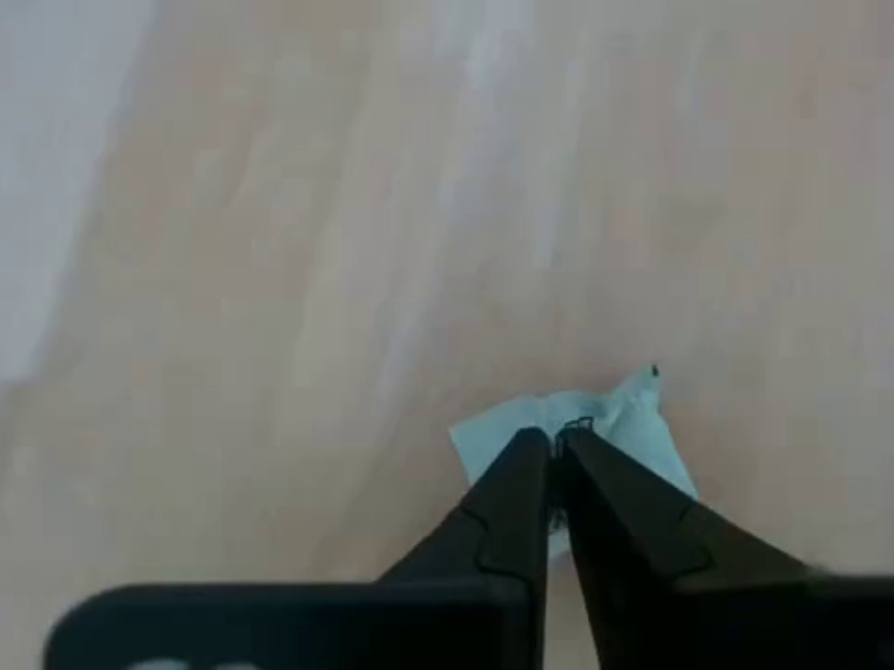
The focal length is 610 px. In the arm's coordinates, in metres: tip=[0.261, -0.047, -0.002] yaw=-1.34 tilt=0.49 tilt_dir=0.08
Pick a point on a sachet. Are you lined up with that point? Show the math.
Sachet: pixel (639, 399)
Where the gripper would land: (540, 443)
Error right in the image ≈ 0.020 m
Error up in the image ≈ 0.009 m
Image right, in the arm's axes = (cos(yaw), sin(yaw)) = (cos(-1.34), sin(-1.34)) = (0.229, -0.973)
Image up, in the arm's axes = (-sin(yaw), cos(yaw)) = (0.973, 0.229)
Move = error right × image right + error up × image up = 0.020 × (0.229, -0.973) + 0.009 × (0.973, 0.229) = (0.013, -0.017) m
Target = tip + move = (0.261, -0.047) + (0.013, -0.017) = (0.274, -0.064) m
Distance to move = √(0.013² + (-0.017)²) = 0.021 m
Lined up (within 0.02 m)? 0.021 ≥ 0.02, so no
